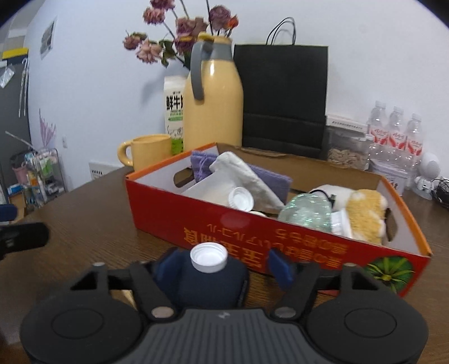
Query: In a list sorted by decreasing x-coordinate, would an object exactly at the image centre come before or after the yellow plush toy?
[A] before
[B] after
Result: [B] after
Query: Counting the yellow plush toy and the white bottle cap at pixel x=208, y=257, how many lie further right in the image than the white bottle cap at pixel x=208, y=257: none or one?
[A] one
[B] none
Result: [A] one
